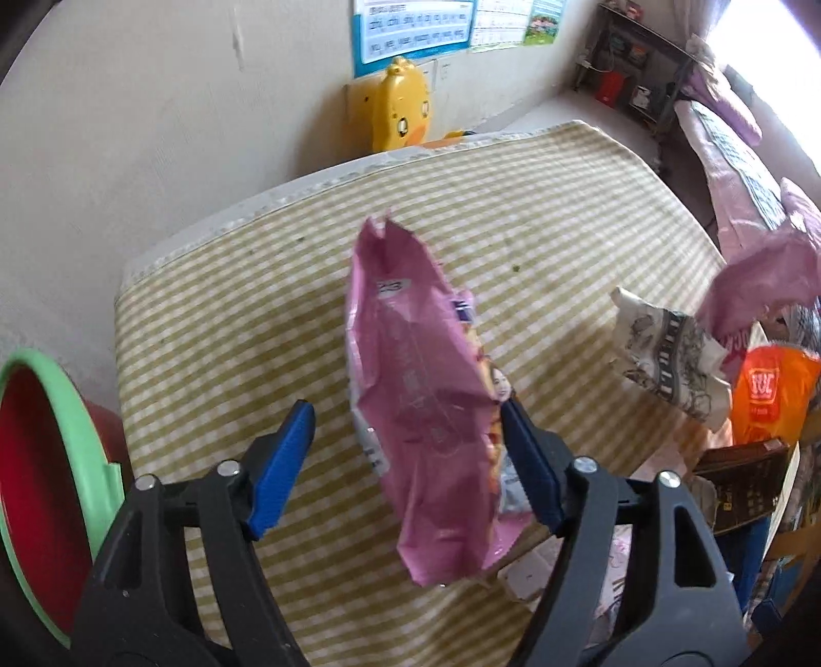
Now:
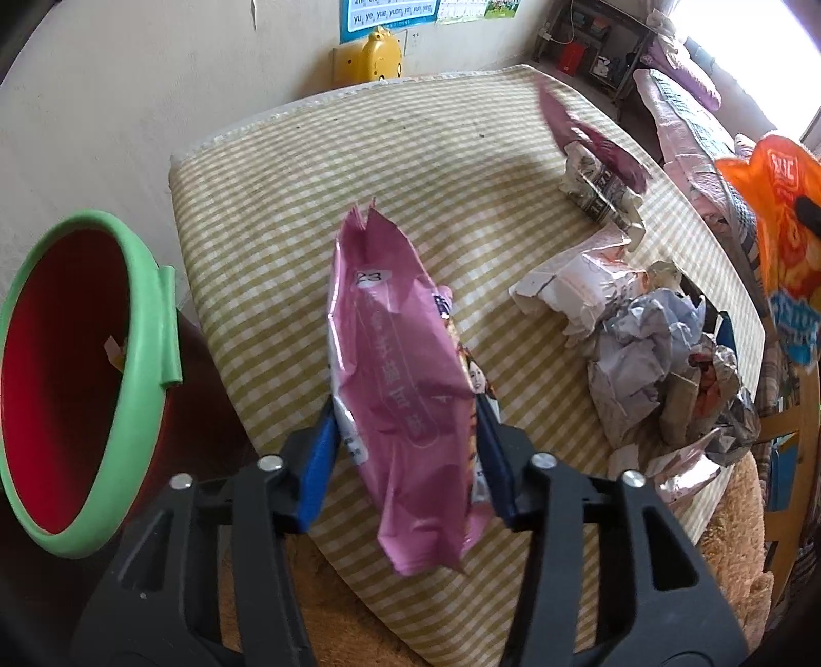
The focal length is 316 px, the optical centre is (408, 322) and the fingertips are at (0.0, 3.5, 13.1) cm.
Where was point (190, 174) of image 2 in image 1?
[134, 296]
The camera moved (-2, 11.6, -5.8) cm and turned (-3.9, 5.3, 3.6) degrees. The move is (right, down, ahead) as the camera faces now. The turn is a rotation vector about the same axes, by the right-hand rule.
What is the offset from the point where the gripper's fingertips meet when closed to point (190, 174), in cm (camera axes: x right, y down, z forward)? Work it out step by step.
In image 1: (134, 296)
Lens distortion: too large to triangulate
Depth ≈ 18.6 cm
Right of the camera ≈ -17.3 cm
Down from the camera ≈ -11.7 cm
From the fingertips = (right, down, depth) - fingertips = (-17.3, -11.7, 18.6) - (0.0, 3.5, 13.1) = (-17.3, -15.2, 5.5) cm
Between the fingers? no
